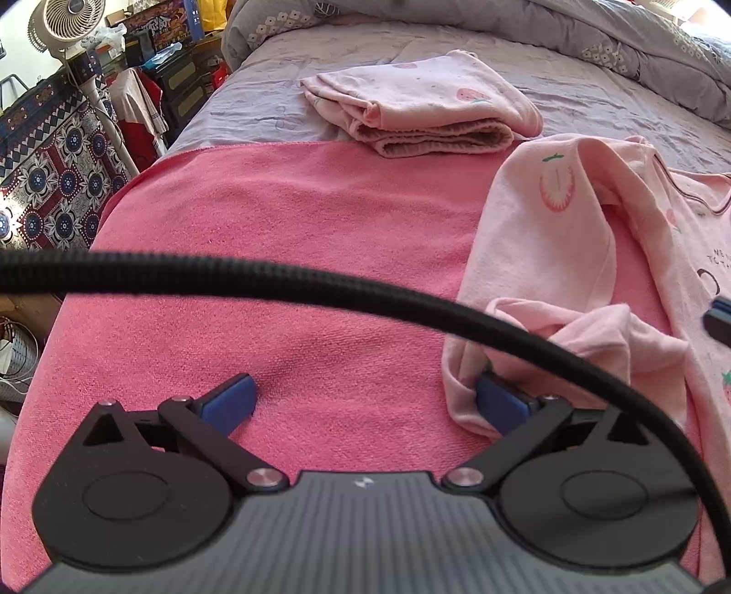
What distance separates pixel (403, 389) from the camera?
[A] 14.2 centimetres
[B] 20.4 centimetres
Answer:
A
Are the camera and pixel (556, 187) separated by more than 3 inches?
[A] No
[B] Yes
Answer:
B
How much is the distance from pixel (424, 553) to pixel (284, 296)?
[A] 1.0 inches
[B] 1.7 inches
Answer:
B
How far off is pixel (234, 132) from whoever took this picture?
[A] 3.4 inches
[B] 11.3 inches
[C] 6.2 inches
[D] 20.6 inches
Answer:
B
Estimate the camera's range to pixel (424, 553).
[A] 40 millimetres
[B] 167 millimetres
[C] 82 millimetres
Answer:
A
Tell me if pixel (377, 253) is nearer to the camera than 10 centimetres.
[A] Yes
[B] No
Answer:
B
